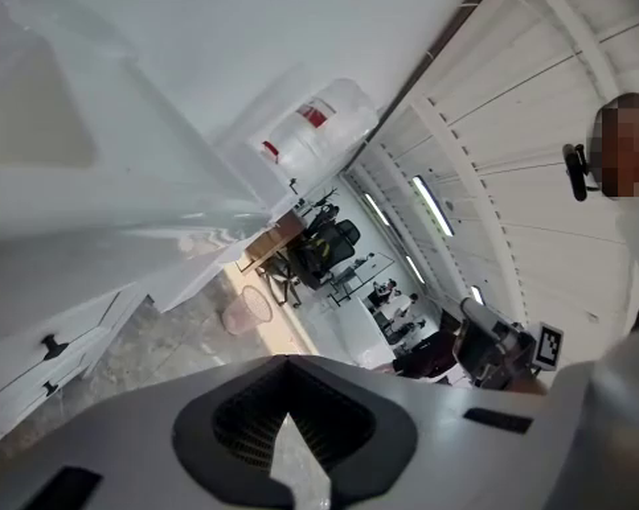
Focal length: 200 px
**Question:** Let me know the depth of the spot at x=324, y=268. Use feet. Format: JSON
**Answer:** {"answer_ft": 7.8}

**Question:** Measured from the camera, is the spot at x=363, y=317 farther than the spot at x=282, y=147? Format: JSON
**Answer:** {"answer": true}

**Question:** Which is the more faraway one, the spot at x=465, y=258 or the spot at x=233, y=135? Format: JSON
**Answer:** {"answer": "spot at x=465, y=258"}

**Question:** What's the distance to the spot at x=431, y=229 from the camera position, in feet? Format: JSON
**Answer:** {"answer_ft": 14.3}

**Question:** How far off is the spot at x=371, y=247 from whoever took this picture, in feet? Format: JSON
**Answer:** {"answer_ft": 19.4}

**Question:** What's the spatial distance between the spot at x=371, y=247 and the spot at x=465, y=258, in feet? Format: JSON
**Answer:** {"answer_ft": 8.4}

